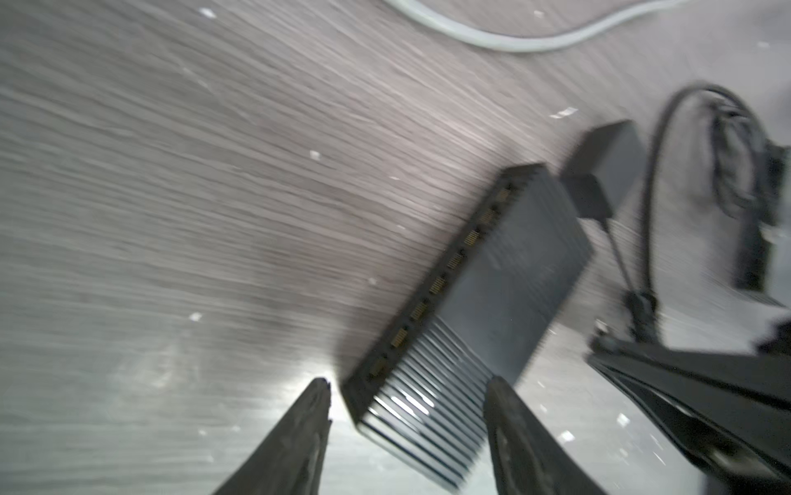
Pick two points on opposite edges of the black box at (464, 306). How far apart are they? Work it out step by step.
Physical span ~ 6.6 cm
Opposite edges: (424, 280), (533, 352)
Apparent span = sqrt((533 - 424)**2 + (352 - 280)**2) = 131 px
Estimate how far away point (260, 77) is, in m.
0.107
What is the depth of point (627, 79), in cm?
20.9
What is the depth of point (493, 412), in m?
0.077
